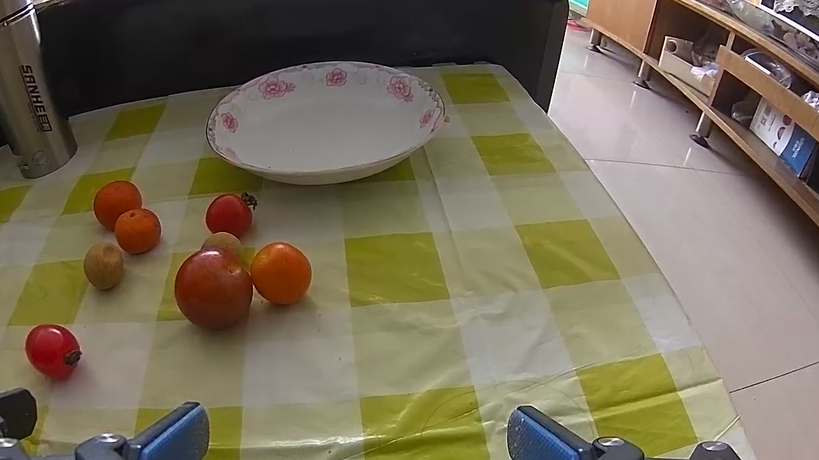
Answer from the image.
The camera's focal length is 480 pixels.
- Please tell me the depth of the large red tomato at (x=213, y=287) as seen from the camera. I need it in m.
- Looks like 0.23 metres.
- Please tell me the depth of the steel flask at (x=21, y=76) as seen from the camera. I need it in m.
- Looks like 0.30 metres.
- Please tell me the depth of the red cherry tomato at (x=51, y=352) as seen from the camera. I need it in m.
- Looks like 0.21 metres.
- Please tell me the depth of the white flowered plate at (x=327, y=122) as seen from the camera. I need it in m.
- Looks like 0.38 metres.
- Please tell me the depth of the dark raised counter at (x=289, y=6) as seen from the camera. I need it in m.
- Looks like 0.39 metres.
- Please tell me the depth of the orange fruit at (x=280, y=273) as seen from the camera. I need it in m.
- Looks like 0.24 metres.
